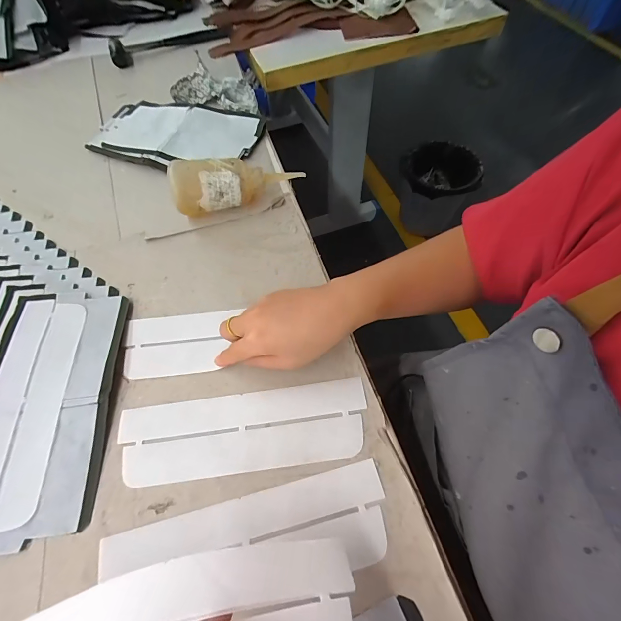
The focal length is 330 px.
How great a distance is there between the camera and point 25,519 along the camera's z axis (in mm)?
277

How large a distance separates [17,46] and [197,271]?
2.260 ft

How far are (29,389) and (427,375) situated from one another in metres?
0.38

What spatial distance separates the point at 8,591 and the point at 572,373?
16.49 inches

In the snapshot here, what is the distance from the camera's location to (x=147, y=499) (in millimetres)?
280

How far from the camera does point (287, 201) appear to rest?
0.45 m

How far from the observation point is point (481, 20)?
0.65m

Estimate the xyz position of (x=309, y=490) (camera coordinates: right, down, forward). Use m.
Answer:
(-0.001, 0.150, 0.275)

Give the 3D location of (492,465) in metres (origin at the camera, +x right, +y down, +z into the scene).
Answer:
(0.116, 0.098, 0.210)

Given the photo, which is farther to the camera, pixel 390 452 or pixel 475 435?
pixel 390 452

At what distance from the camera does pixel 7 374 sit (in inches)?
12.92

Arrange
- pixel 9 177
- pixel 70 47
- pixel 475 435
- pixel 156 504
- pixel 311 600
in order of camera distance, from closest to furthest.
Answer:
pixel 311 600, pixel 475 435, pixel 156 504, pixel 9 177, pixel 70 47

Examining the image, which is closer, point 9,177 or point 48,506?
point 48,506

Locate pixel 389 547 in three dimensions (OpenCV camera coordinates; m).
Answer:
(0.060, 0.181, 0.253)

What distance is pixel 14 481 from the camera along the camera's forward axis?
0.29 m

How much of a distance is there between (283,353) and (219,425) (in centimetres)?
9.7

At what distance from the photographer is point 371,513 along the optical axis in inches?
10.38

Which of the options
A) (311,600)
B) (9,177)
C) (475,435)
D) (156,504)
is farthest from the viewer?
(9,177)

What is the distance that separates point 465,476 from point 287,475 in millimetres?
140

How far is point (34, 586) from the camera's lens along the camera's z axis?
0.829 feet

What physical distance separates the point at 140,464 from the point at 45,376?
13.8 cm

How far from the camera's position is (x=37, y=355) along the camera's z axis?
338mm

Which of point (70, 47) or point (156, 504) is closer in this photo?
point (156, 504)
